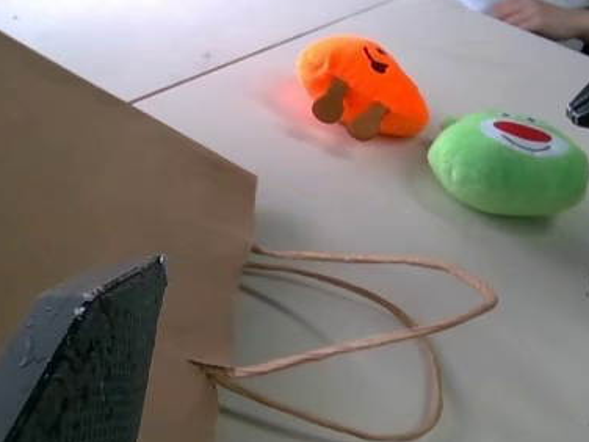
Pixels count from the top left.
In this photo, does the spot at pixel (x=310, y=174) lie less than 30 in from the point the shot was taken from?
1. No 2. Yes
2

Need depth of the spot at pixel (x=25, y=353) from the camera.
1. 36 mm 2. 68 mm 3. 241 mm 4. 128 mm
2

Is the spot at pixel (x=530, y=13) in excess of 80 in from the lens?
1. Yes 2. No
2

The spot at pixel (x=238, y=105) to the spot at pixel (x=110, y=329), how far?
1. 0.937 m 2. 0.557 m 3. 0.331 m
3

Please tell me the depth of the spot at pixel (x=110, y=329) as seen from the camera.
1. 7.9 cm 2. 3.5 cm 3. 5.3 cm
1

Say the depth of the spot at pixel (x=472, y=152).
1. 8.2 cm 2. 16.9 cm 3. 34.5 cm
3

